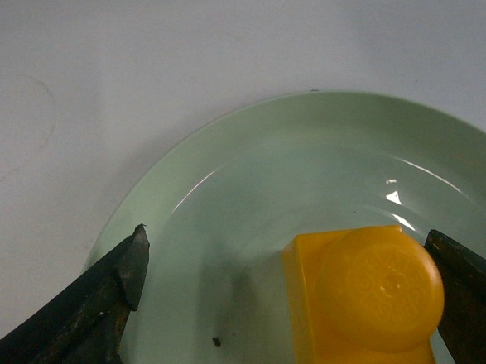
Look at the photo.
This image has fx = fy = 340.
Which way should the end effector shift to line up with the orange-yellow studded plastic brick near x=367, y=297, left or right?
Right, I think.
